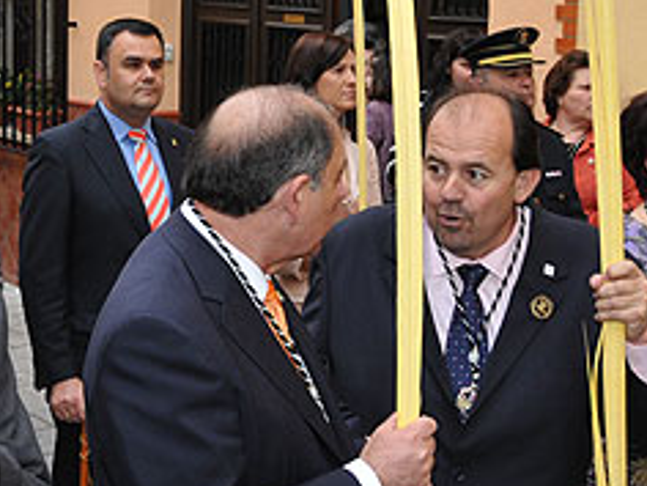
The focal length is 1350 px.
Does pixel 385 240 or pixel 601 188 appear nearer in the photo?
pixel 601 188

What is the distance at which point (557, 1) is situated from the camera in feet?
20.7

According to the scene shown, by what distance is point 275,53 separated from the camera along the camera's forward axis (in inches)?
330

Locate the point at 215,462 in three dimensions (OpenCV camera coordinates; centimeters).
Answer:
(-18, 35, 222)

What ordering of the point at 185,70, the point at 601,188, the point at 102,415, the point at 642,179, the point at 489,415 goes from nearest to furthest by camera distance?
the point at 601,188 → the point at 102,415 → the point at 489,415 → the point at 642,179 → the point at 185,70

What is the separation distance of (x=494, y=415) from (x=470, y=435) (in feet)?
0.21

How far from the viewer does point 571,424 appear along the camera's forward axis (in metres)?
2.90

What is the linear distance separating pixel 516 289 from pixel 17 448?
1142mm

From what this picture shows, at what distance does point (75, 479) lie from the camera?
174 inches

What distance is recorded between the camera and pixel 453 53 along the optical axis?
565cm

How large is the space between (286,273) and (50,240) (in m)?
1.55

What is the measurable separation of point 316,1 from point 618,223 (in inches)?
248

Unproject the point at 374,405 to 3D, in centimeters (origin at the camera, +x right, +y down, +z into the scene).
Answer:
(10, 33, 287)

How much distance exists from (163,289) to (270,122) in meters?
0.36

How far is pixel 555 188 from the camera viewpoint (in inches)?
192

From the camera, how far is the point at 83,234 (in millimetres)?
4326

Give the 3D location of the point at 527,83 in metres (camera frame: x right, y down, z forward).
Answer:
(0.77, -0.61, 5.23)

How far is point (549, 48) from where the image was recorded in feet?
20.9

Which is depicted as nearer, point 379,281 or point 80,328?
point 379,281

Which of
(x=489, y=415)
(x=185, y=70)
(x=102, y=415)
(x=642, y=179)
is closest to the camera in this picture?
(x=102, y=415)

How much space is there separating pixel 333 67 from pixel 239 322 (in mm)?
3245

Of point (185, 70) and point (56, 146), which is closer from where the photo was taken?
point (56, 146)

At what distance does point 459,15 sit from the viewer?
7.22 m
